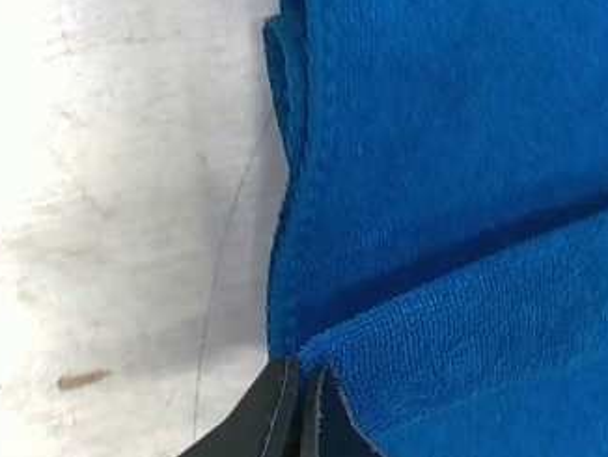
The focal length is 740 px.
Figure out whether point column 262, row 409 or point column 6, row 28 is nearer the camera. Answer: point column 262, row 409
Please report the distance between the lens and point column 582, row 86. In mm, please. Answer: 172
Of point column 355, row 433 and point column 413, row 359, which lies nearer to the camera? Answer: point column 355, row 433
